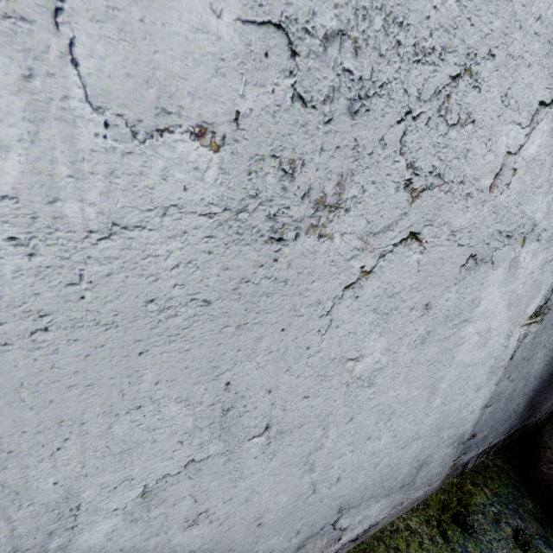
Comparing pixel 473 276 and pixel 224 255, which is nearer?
pixel 224 255

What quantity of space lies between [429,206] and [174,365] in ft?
6.93

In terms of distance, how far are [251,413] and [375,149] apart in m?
2.03

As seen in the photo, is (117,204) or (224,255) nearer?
(117,204)

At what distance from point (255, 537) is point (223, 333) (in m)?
2.70

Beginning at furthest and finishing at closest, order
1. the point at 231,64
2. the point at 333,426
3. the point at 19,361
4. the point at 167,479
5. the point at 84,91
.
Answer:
the point at 333,426 → the point at 167,479 → the point at 19,361 → the point at 231,64 → the point at 84,91

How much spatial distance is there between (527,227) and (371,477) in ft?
11.8

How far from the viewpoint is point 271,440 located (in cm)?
237

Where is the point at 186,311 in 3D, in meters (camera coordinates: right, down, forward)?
(-0.50, 0.19, 1.54)

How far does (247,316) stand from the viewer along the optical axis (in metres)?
1.74

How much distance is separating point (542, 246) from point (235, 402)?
391cm

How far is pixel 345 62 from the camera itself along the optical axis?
1.39 meters

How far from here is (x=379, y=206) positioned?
6.17 ft

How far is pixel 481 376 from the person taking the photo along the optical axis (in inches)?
162

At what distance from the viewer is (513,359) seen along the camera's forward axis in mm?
4488

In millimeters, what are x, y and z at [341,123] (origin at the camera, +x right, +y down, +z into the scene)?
(358, -836, 1516)

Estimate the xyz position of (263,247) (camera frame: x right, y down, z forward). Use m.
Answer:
(-0.08, -0.17, 1.60)

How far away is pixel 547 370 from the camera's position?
580cm

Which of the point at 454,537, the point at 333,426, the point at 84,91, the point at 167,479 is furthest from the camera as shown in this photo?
the point at 454,537

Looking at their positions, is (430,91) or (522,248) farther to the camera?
(522,248)

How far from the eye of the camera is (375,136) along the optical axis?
165 centimetres

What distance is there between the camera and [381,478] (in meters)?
3.90

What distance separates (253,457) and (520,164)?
3.44 metres
